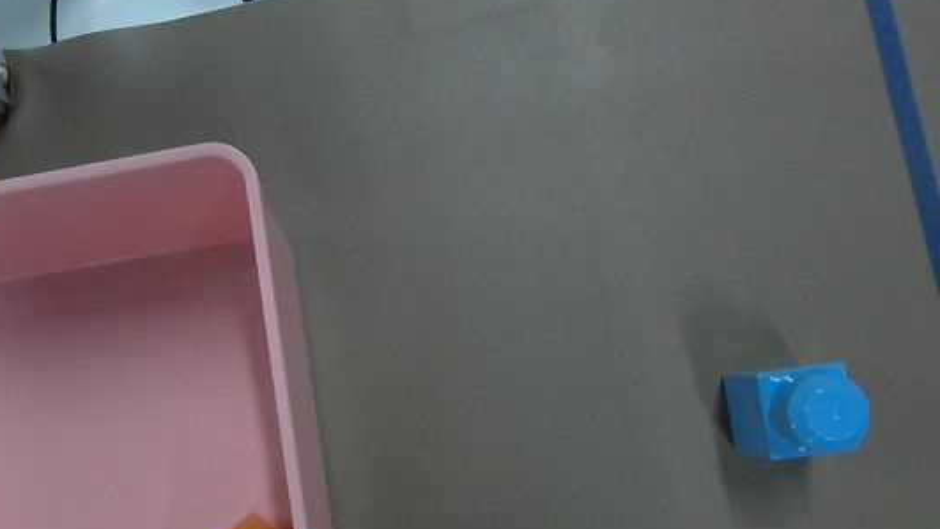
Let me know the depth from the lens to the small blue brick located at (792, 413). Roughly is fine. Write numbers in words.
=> twenty-eight centimetres
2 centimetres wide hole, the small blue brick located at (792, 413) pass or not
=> no
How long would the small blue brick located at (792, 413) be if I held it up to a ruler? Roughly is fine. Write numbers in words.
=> five centimetres
